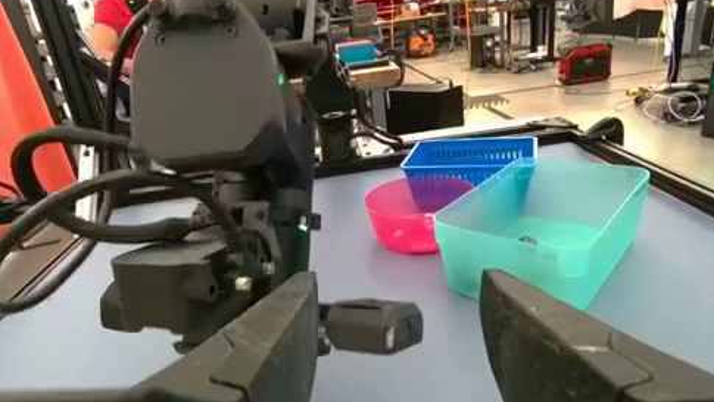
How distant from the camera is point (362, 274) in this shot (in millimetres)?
453

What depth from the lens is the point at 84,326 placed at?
0.436m

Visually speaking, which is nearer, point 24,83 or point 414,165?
point 414,165

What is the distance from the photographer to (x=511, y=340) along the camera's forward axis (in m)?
0.088

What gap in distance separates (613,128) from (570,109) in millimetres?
3768

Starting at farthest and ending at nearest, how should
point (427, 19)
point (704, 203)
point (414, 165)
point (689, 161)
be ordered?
point (427, 19) > point (689, 161) > point (414, 165) > point (704, 203)

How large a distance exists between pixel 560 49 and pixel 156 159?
5981 mm

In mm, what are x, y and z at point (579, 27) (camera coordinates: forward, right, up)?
(5181, 2369, 1847)

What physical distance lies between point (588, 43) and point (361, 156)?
546.5 cm

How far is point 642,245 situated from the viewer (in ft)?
1.438

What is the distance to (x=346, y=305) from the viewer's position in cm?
22.0

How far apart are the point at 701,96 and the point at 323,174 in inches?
151.82

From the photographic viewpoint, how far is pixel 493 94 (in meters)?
4.945

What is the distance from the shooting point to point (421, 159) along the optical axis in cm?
62.1

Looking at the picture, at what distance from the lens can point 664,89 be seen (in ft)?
12.290

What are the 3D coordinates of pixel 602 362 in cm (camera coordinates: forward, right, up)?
(6.4, 3.3, -2.2)

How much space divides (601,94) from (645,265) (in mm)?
4653

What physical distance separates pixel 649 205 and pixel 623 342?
0.522 m

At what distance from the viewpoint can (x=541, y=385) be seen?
0.253ft

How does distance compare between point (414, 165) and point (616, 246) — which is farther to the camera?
point (414, 165)

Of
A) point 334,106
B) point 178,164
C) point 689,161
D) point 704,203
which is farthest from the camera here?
point 689,161

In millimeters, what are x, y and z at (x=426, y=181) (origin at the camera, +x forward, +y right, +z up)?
(553, 79, 21)

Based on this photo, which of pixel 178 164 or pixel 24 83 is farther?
pixel 24 83
